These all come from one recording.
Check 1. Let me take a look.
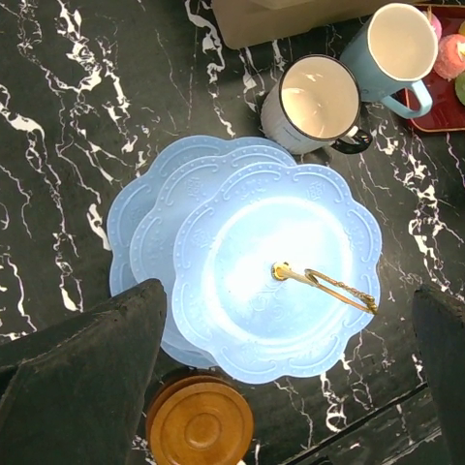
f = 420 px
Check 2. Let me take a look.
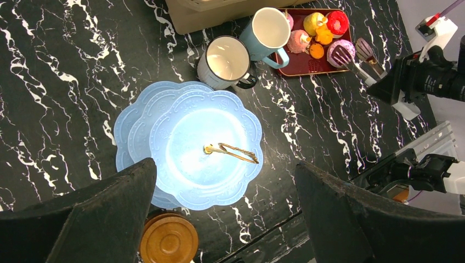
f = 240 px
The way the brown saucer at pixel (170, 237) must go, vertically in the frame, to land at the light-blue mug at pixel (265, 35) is up.
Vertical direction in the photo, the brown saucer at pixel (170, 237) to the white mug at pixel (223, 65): up.
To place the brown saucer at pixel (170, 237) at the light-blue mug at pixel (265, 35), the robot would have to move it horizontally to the right in the image.
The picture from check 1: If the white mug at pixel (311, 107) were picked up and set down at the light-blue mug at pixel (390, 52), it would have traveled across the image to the right.
